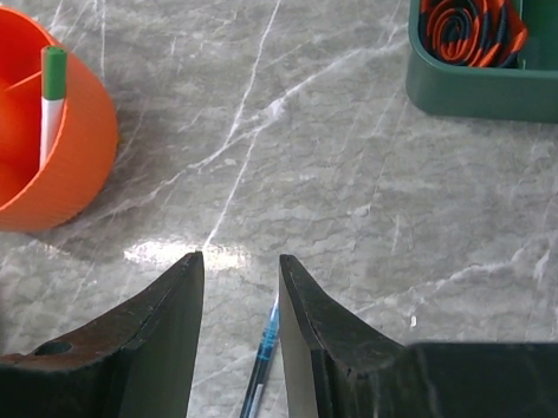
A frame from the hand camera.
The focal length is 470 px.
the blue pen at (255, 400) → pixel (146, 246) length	13.9 cm
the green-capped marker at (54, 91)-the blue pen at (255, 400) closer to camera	the green-capped marker
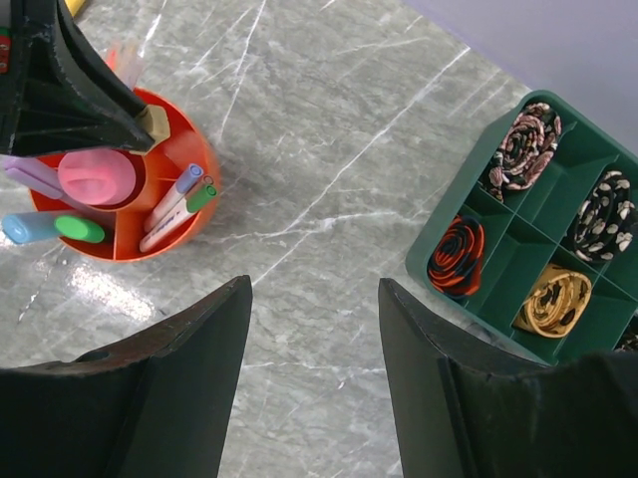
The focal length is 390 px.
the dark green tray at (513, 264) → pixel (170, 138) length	40.3 cm
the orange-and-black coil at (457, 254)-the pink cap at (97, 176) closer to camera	the pink cap
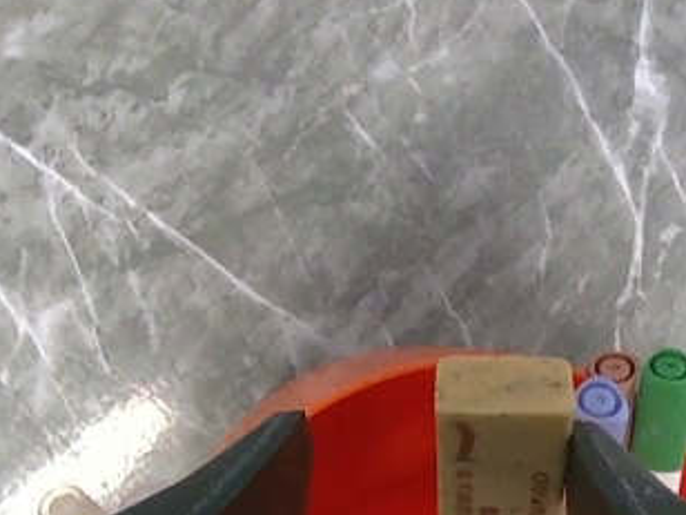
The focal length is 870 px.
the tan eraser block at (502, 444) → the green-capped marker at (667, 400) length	6.4 cm
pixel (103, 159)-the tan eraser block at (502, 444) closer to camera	the tan eraser block at (502, 444)
